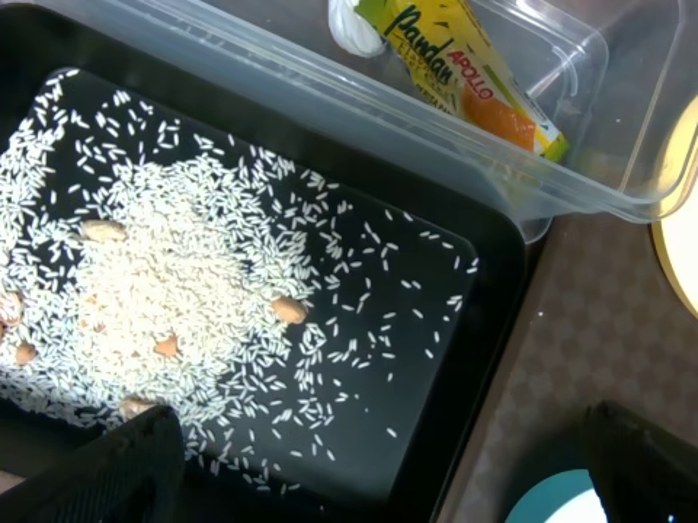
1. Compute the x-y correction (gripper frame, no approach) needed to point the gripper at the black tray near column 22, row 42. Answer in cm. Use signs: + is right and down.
[-16.5, -6.8]
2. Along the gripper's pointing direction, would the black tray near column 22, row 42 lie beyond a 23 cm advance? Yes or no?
No.
